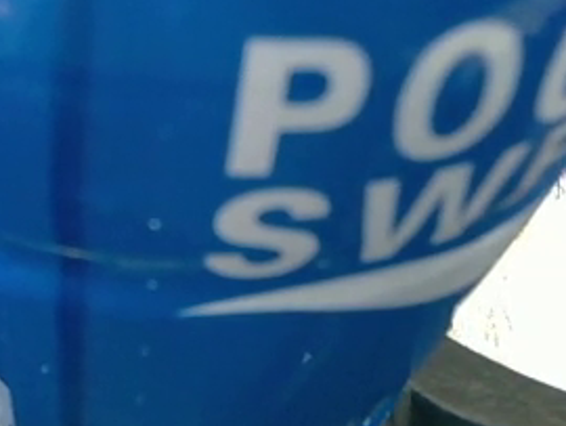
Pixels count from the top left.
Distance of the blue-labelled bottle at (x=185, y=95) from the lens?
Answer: 4.5 centimeters.
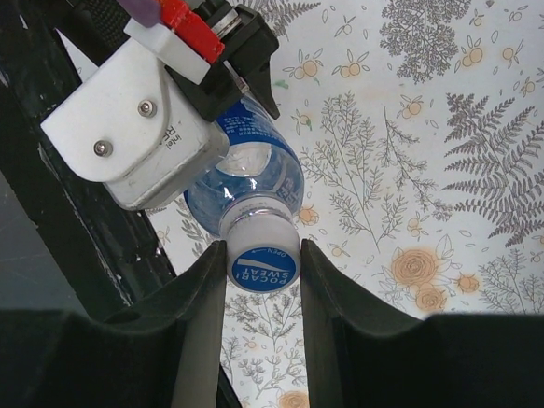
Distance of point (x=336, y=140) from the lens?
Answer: 32.5 centimeters.
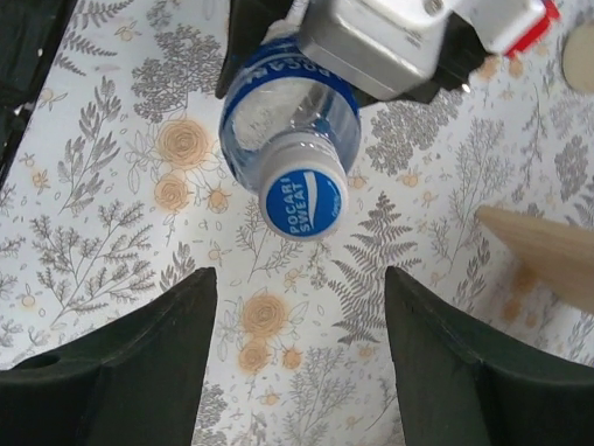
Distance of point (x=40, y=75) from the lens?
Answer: 33.6 centimeters.
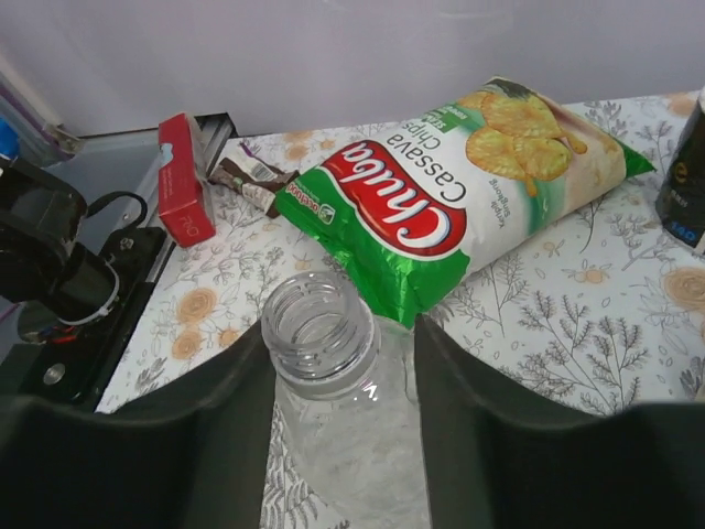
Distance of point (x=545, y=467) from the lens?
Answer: 5.1 centimeters.
